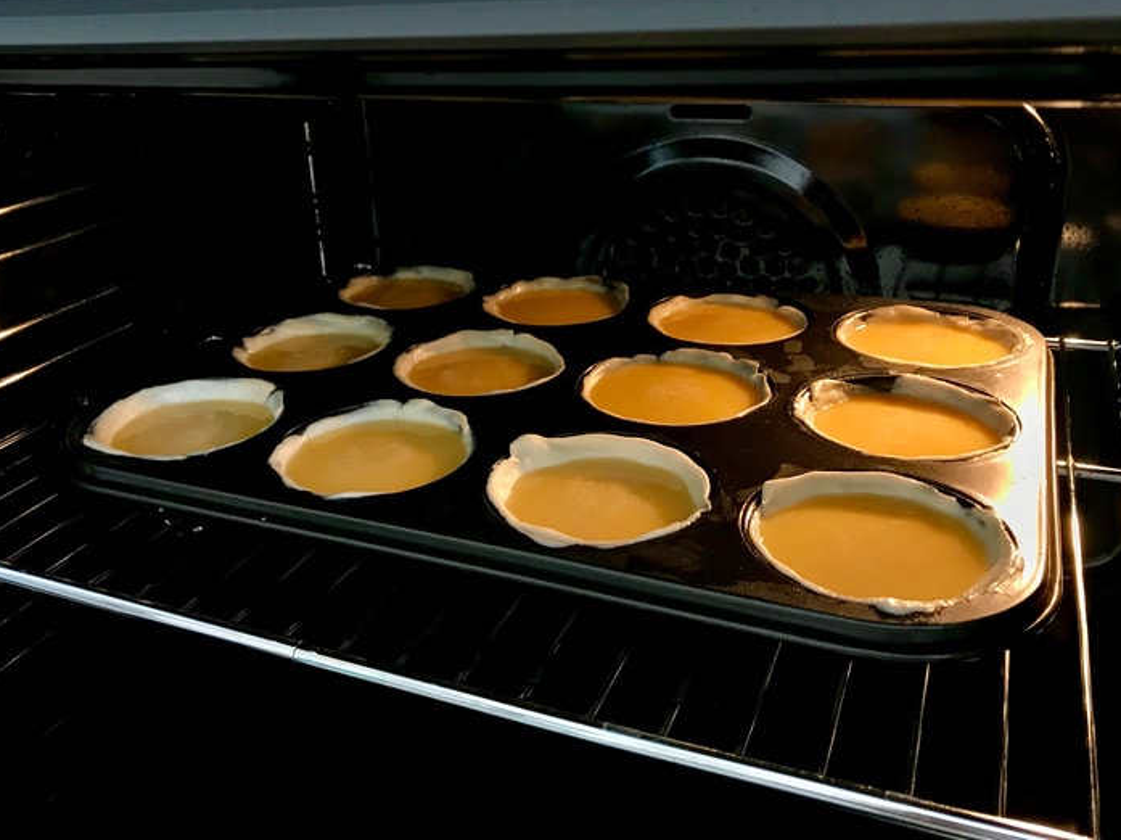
- checking depth order, the spot at (410, 263) or the golden custard seen at (877, 547) nearer the camera?
- The golden custard seen at (877, 547).
- checking depth order, the spot at (1044, 681) or the spot at (386, 145) nearer the camera?
- The spot at (1044, 681).
- Find the distance between the spot at (969, 430) and the camera.
- About 47.6 cm.
